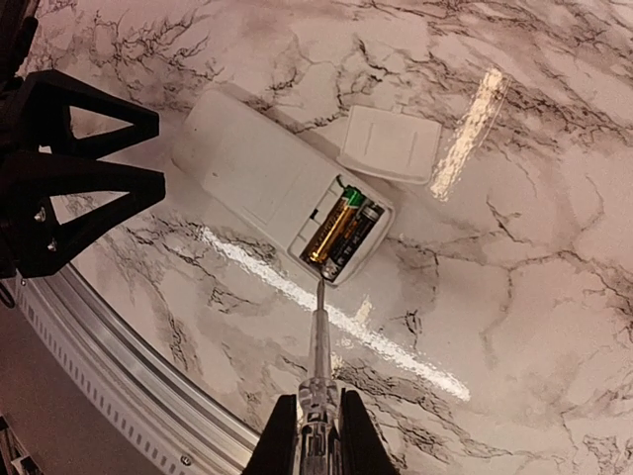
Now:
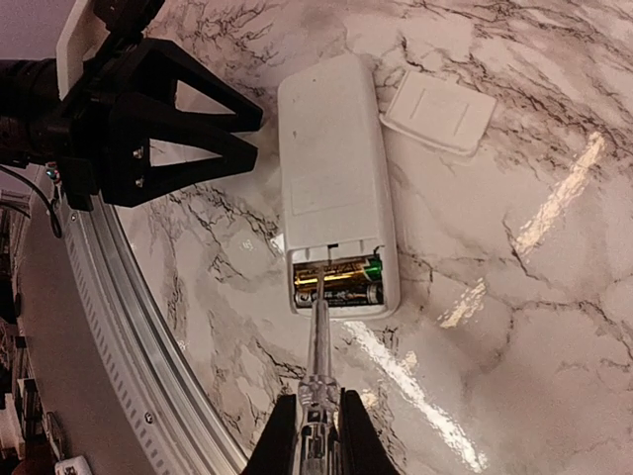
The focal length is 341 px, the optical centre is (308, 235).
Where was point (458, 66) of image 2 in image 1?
[420, 66]
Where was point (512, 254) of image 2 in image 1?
[499, 227]
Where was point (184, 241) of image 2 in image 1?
[170, 282]
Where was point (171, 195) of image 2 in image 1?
[139, 239]
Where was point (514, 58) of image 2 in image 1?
[470, 53]
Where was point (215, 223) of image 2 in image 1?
[201, 257]
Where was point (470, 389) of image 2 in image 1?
[489, 341]
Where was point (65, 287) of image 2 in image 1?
[37, 356]
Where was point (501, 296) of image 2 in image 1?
[497, 262]
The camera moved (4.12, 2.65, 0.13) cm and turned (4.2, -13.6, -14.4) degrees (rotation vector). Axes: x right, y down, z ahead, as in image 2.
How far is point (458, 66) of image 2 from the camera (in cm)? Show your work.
In image 1: (420, 66)
Lens distortion: too large to triangulate
Depth ~ 14.3 cm
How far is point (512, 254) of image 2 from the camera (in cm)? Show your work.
In image 1: (499, 227)
Lens distortion: too large to triangulate
Depth ~ 12.5 cm
